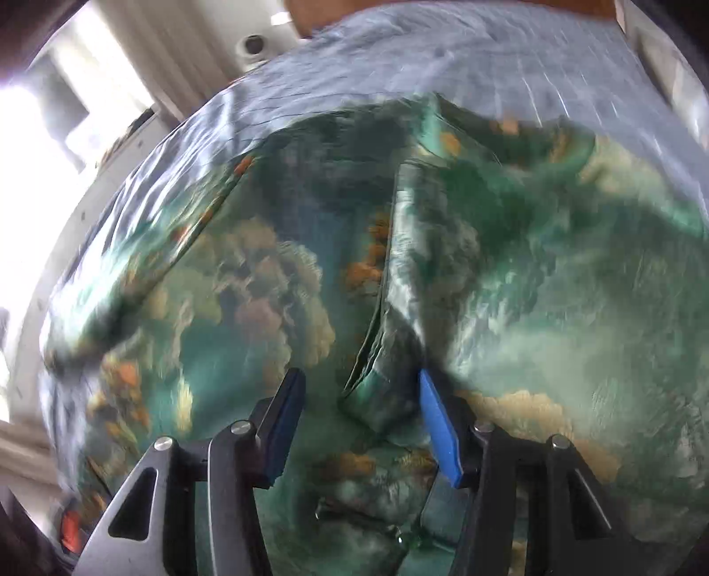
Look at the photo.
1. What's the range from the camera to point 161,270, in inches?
Estimated at 6.3 in.
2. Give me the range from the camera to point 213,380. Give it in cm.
Roughly 12.8 cm from the viewpoint.
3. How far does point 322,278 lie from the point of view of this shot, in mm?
Around 144 mm.
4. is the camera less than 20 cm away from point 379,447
Yep.
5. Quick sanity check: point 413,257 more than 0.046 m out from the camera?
Yep.
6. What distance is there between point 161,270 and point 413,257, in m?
0.177 m or so.
